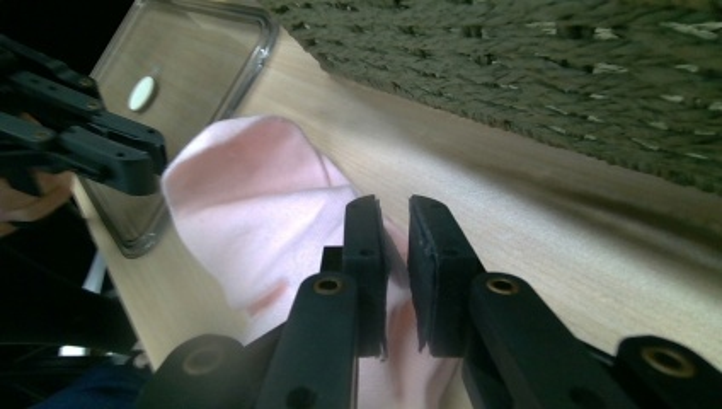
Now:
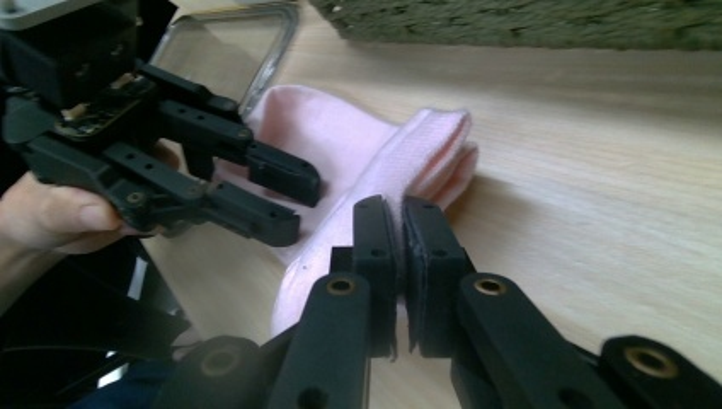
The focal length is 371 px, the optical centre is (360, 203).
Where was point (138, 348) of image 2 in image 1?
[102, 343]
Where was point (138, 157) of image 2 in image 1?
moved
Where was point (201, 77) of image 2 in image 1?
[170, 74]
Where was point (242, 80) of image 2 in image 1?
[215, 90]
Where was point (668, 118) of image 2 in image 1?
[652, 255]
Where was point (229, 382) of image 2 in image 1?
on the gripper
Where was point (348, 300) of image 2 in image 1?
on the gripper
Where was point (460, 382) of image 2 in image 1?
on the gripper
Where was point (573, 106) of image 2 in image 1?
[557, 215]
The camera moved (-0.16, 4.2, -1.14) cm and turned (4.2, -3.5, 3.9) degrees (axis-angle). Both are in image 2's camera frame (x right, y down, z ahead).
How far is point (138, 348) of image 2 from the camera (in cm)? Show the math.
Same point in image 1: (102, 343)
Lens distortion: small
With the camera's turn undone = (102, 343) rotated by (-4.2, 3.5, -3.9) degrees = (138, 385)
Shift in y = 385 − 348 = 37 px
Pixels from centre = 385 − 203 = 182 px
Depth = (focal length × move down − pixels from centre × move ahead) / shift = (371 × 4.2 − 182 × (-1.14)) / 37 = (1558.2 − (-207.48)) / 37 = 1765.68 / 37 = 47.7 cm
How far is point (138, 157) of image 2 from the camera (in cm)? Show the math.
Same point in image 1: it moved, so can't triangulate
Depth ≈ 16.3 cm
